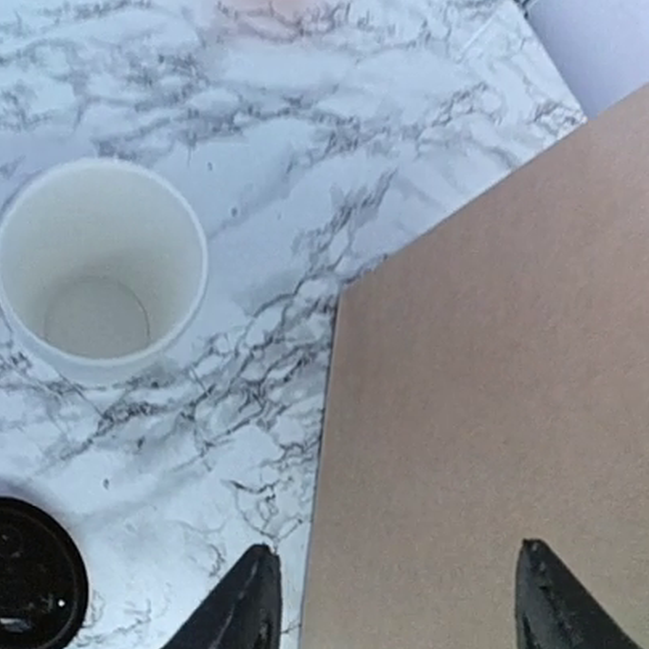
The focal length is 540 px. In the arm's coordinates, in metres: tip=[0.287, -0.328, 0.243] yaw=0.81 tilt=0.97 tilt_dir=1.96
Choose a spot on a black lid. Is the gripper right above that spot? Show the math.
Black lid: pixel (5, 572)
Spot straight below the gripper: (189, 523)
Gap right in the picture: about -0.106 m
Gap up in the picture: about -0.041 m
Picture right, in the arm's axes = (cos(yaw), sin(yaw)) = (cos(0.81), sin(0.81)) = (0.689, 0.724)
Picture up, in the arm's axes = (-sin(yaw), cos(yaw)) = (-0.724, 0.689)
Move = gap right * picture right + gap up * picture up = -0.106 * (0.689, 0.724) + (-0.041) * (-0.724, 0.689) = (-0.043, -0.105) m
Goal = tip + move = (0.287, -0.328) + (-0.043, -0.105) = (0.244, -0.433) m
Length of the move = sqrt((-0.043)^2 + (-0.105)^2) = 0.113 m
Lined up (within 0.02 m)? 0.113 >= 0.02, so no
